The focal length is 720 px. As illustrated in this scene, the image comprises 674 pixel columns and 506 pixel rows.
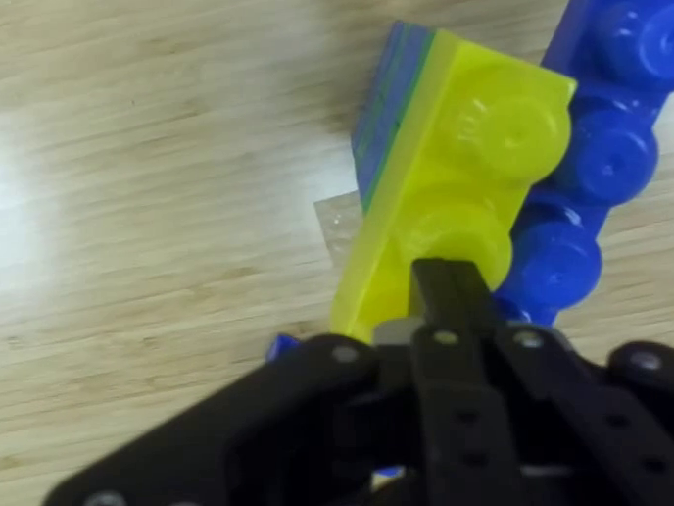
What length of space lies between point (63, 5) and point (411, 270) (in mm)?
248

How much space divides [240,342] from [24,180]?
139mm

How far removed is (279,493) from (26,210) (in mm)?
300

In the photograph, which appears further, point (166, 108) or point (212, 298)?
point (212, 298)

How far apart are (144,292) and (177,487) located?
0.301 meters

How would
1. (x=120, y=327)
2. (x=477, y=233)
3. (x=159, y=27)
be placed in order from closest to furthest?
1. (x=477, y=233)
2. (x=159, y=27)
3. (x=120, y=327)

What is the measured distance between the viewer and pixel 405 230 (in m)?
0.176

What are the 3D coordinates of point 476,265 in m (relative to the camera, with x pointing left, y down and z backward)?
(-0.032, 0.003, -0.164)

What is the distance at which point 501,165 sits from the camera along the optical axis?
0.167 meters

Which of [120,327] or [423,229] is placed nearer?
[423,229]

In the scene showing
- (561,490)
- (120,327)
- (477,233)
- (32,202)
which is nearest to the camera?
(561,490)

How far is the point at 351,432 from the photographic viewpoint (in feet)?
0.403

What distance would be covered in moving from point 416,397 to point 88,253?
302 millimetres

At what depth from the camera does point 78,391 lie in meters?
0.400

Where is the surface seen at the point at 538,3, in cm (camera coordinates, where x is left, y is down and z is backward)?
(-9.2, -11.5, -32.7)

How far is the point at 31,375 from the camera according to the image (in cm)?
39.7

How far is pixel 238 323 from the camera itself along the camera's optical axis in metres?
0.385

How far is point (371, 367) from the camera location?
0.120 metres

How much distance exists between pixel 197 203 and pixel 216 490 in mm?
282

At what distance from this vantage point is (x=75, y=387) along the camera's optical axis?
40.0 centimetres

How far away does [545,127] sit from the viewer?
0.536ft

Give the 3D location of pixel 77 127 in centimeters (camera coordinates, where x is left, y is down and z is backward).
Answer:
(12.7, -6.1, -34.8)

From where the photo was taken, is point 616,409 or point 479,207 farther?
point 479,207
